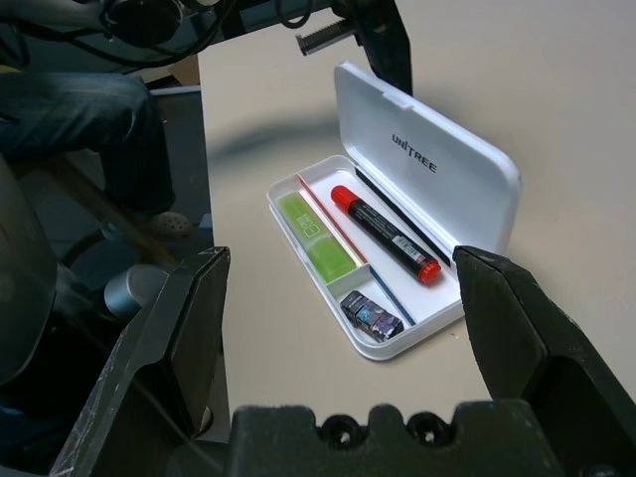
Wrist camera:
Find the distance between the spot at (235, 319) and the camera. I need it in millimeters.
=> 300 mm
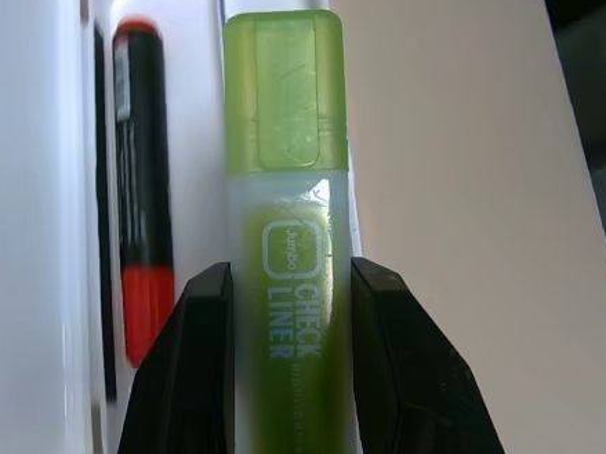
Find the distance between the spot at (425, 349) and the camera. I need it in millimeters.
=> 92 mm
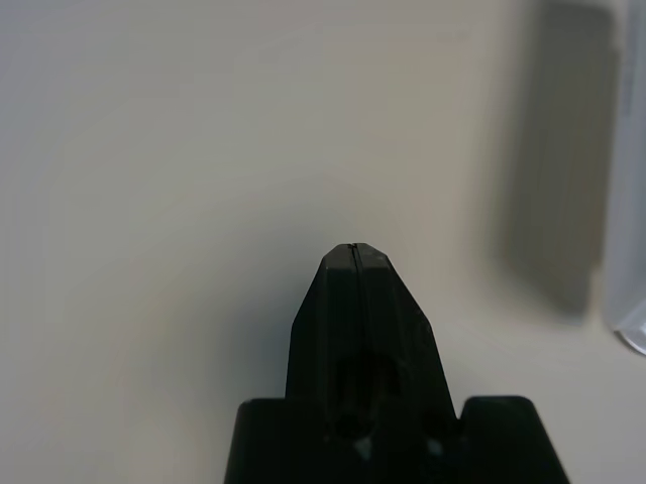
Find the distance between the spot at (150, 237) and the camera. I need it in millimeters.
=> 217 mm
